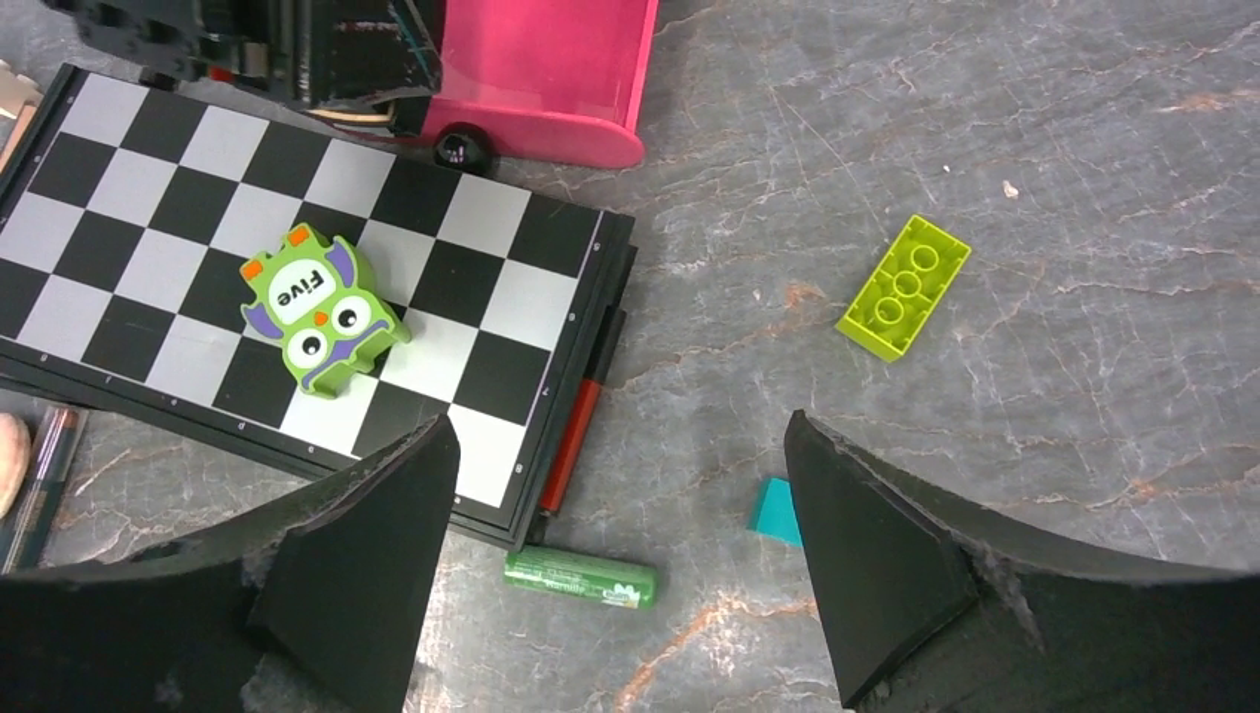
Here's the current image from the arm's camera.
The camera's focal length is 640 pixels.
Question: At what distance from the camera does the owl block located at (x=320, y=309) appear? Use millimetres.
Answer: 277

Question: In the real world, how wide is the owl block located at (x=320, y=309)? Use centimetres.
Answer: 5.1

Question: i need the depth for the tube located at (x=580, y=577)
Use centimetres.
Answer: 28.2

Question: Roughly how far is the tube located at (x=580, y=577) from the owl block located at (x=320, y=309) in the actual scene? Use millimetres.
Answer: 162

